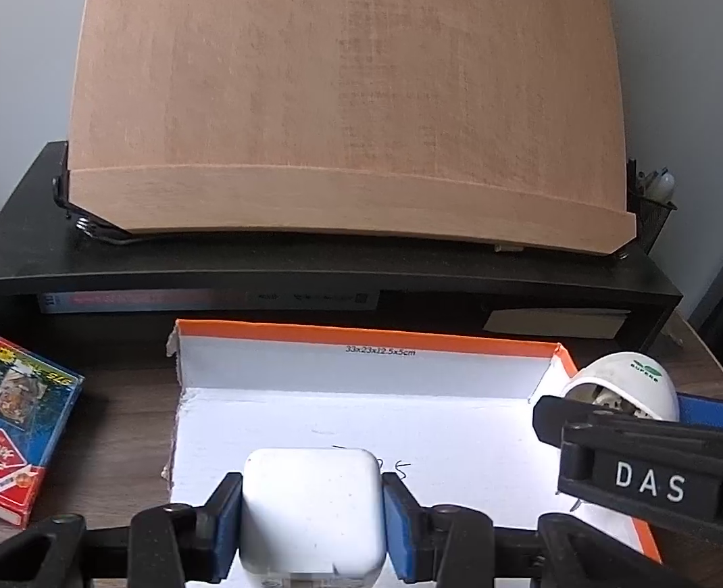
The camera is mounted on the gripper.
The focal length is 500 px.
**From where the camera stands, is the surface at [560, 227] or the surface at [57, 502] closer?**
surface at [57, 502]

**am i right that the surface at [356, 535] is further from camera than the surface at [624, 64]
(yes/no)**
No

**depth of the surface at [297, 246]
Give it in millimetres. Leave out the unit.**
269

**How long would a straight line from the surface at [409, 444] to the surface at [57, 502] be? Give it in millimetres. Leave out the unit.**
191

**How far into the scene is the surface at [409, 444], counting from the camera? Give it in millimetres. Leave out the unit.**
272

